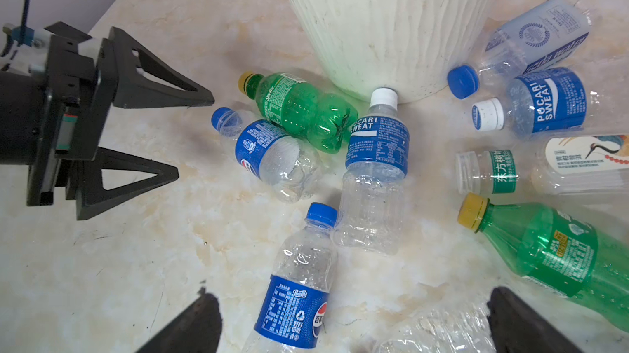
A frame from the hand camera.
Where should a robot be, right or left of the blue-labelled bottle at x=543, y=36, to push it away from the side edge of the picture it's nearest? Right.
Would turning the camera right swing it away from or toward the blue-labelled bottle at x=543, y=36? Toward.
